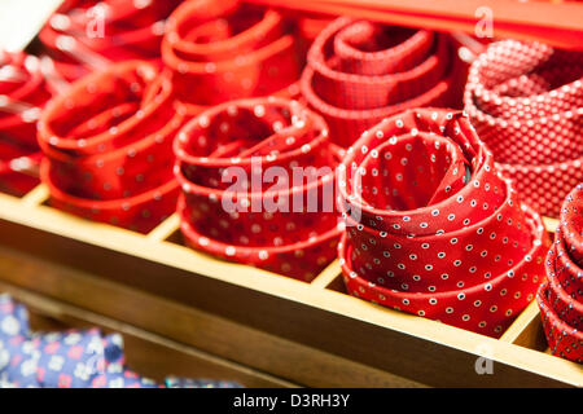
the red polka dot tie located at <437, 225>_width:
0.084 m
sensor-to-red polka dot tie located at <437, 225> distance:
0.535 m
